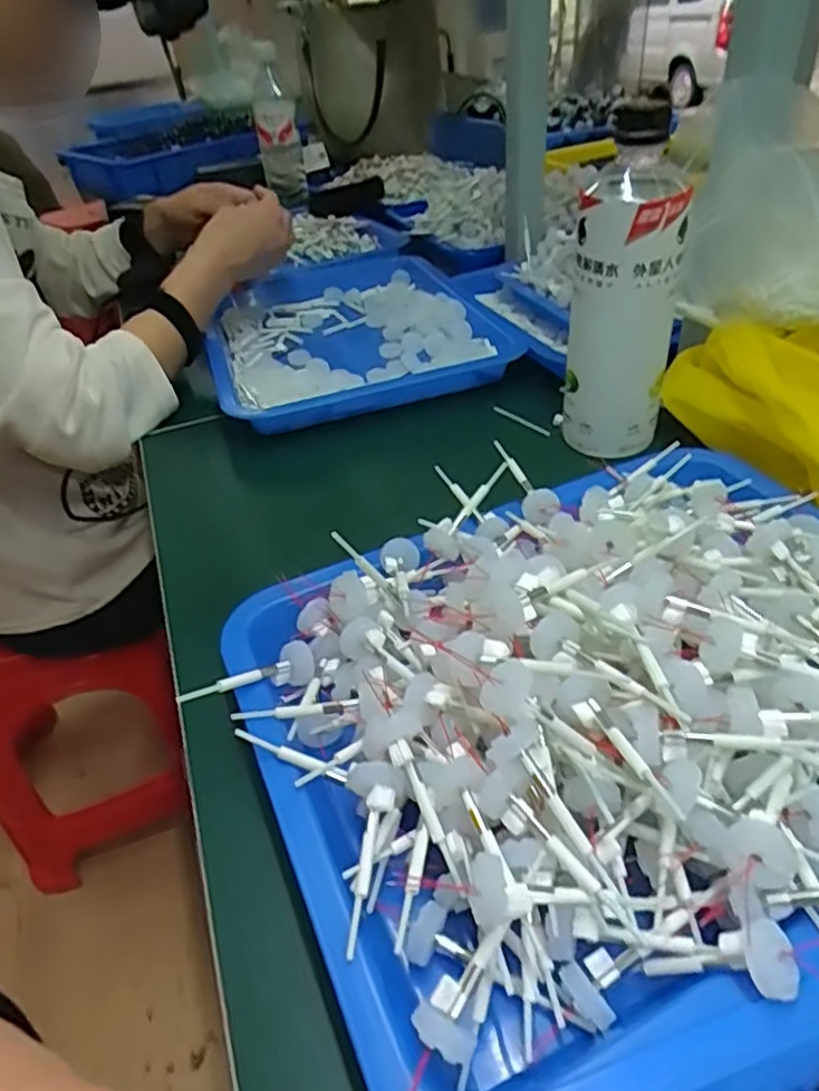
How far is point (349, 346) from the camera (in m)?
0.683
